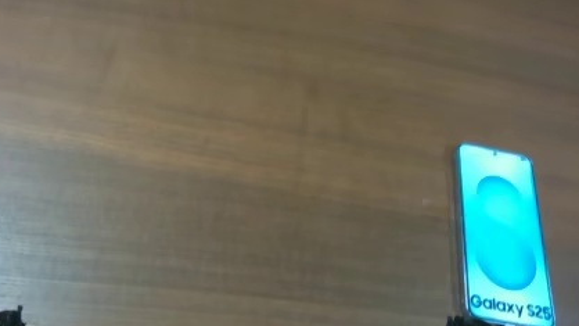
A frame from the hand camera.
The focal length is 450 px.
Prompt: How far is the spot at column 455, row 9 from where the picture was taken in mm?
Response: 490 millimetres

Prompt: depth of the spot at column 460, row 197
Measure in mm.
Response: 379 millimetres

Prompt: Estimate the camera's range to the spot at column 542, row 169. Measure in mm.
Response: 422 millimetres

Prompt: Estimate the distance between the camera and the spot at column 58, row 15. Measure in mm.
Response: 362 millimetres

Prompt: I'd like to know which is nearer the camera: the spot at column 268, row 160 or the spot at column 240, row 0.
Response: the spot at column 268, row 160

